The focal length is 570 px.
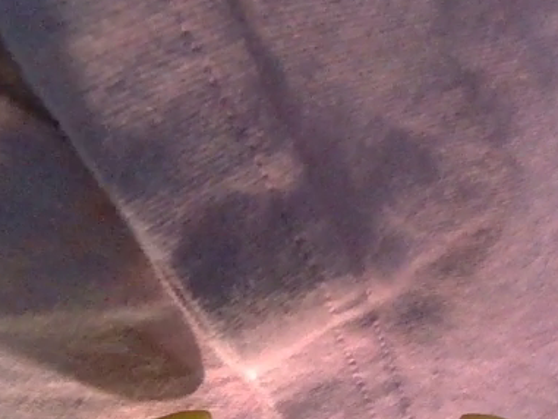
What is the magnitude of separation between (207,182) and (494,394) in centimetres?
9.1

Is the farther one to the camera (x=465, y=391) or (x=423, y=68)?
(x=465, y=391)

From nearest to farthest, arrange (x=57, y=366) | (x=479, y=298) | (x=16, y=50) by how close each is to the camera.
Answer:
(x=16, y=50), (x=57, y=366), (x=479, y=298)

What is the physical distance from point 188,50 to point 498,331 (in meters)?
0.093

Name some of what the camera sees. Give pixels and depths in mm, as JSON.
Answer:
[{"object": "pink t-shirt", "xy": [341, 178], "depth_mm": 104}]

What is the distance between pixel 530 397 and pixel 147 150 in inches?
4.48

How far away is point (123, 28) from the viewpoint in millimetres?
86

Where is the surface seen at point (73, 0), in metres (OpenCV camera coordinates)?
(-0.028, -0.029, 0.083)

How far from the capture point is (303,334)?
0.361ft

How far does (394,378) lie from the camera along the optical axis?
4.80 inches

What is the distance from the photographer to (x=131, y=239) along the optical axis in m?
0.099

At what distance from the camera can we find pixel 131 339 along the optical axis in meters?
0.105

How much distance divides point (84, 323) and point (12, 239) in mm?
19

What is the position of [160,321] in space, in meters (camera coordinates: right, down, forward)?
(-0.022, 0.021, 0.106)

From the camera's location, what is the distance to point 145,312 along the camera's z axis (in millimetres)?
105

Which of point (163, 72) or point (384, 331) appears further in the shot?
point (384, 331)

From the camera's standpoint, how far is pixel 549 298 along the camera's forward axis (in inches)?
5.12

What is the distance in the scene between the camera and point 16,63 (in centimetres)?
8.4
